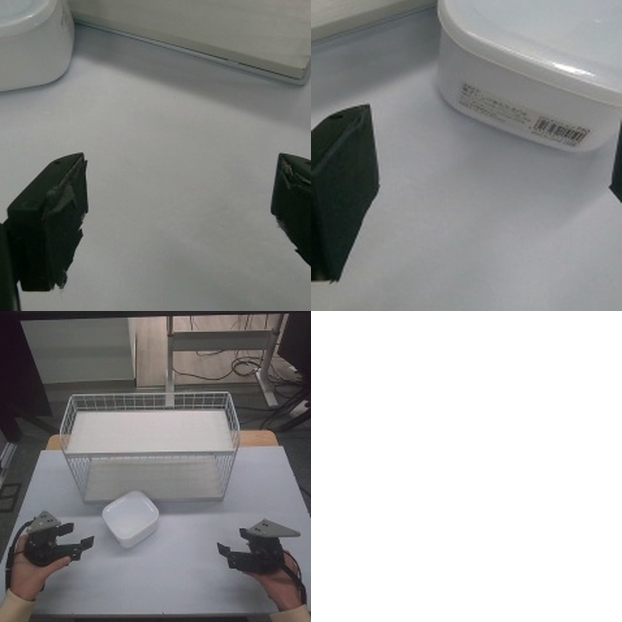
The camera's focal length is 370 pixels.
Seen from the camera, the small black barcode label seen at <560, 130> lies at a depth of 0.18 metres.
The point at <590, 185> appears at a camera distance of 0.20 metres.
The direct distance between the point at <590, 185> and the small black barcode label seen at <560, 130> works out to 0.04 metres.
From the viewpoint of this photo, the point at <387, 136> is 0.20 metres away.
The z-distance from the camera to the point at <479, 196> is 0.19 metres.
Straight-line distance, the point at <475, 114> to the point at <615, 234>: 0.10 metres.
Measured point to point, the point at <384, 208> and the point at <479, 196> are 0.05 metres apart.
